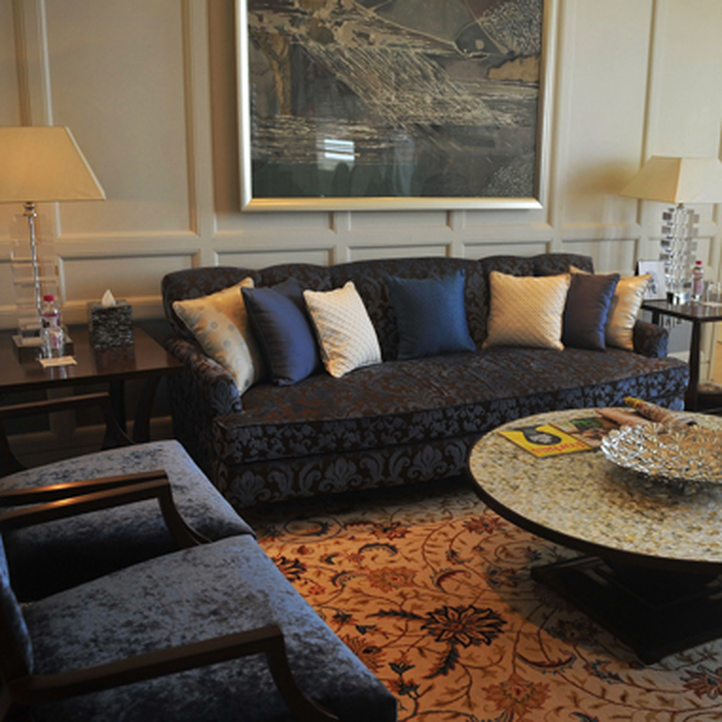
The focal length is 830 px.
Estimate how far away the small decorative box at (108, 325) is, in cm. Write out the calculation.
Opposite edges: (100, 301), (100, 350)
Actual span: about 18.4 cm
Span in pixels = 350 - 301 = 49 px
Distance from the camera = focal length * actual span / span in pixels = 830 * 18.4 / 49 = 311.7 cm
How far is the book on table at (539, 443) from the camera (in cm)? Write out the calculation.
Opposite edges: (498, 432), (592, 449)
Actual span: about 31.7 cm
Span in pixels = sqrt((592 - 498)^2 + (449 - 432)^2) = 96 px
Distance from the camera = focal length * actual span / span in pixels = 830 * 31.7 / 96 = 274.1 cm
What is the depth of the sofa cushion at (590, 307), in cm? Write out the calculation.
Opposite edges: (595, 274), (581, 349)
Actual span: about 37.3 cm
Span in pixels = sqrt((595 - 581)^2 + (349 - 274)^2) = 76 px
Distance from the camera = focal length * actual span / span in pixels = 830 * 37.3 / 76 = 407.4 cm
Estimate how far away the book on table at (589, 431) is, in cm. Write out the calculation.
Opposite edges: (552, 424), (619, 427)
Actual span: about 23.1 cm
Span in pixels = sqrt((619 - 552)^2 + (427 - 424)^2) = 67 px
Distance from the camera = focal length * actual span / span in pixels = 830 * 23.1 / 67 = 286.2 cm
